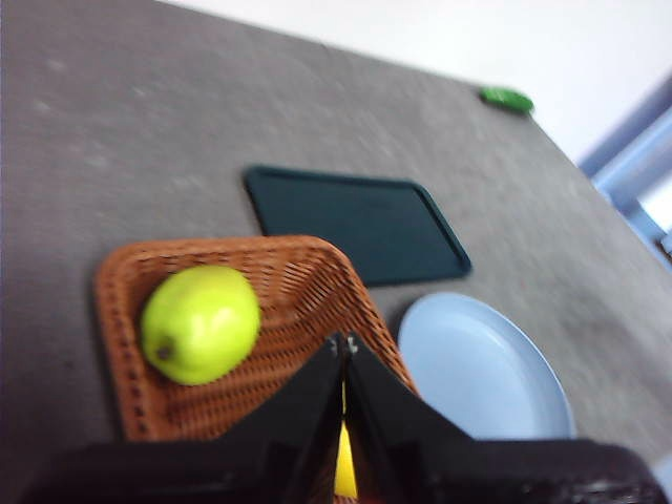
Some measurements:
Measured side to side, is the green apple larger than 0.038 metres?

Yes.

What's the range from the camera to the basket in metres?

0.412 metres.

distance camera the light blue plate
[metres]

0.492 metres.

